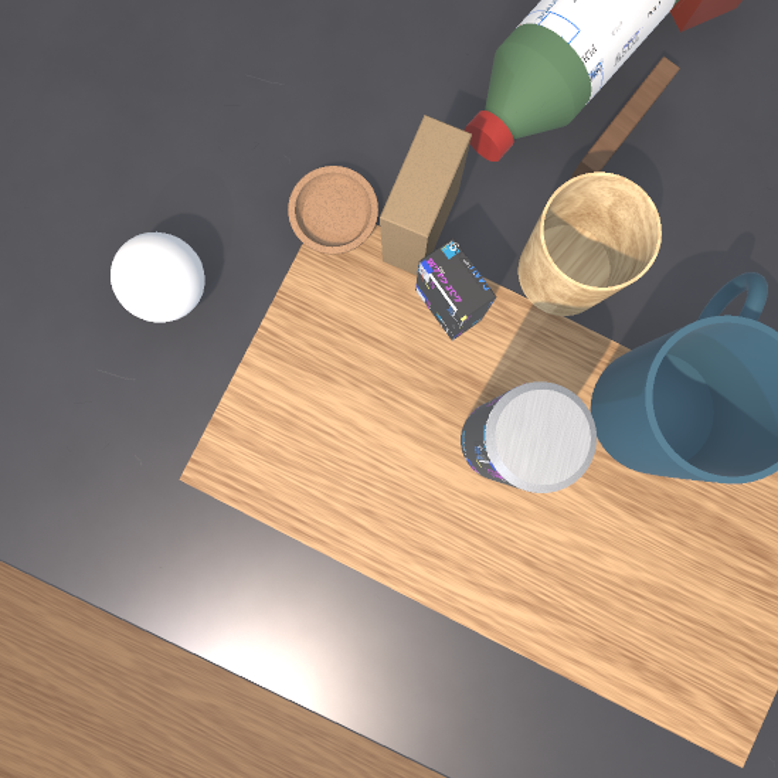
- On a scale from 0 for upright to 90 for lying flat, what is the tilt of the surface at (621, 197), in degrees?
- roughly 2°
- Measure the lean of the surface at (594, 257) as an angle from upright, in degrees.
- roughly 90°
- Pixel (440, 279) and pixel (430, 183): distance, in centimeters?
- roughly 5.3 centimetres
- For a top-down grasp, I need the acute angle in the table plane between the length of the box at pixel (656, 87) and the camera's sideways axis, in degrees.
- roughly 52°
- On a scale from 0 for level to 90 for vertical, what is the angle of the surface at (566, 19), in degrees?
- roughly 11°
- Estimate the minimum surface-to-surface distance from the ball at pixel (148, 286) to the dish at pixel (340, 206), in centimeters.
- roughly 6.4 centimetres
